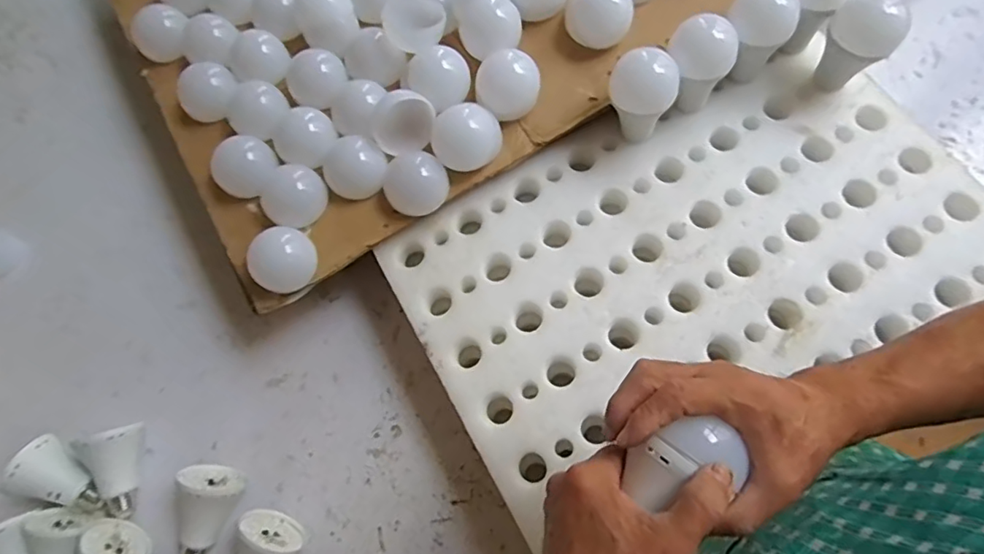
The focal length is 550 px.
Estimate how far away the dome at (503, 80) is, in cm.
57.9
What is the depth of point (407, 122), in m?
0.540
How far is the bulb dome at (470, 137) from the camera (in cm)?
56.4
